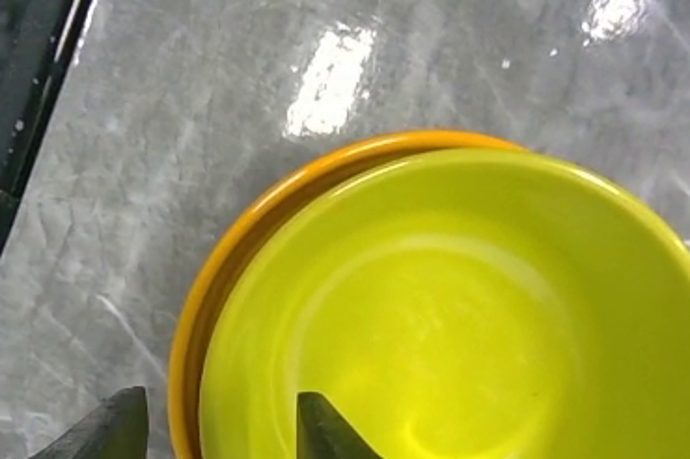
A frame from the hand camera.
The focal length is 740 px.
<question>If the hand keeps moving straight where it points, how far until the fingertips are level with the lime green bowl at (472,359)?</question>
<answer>Roughly 0.038 metres.</answer>
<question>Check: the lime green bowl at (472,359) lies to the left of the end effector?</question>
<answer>No</answer>
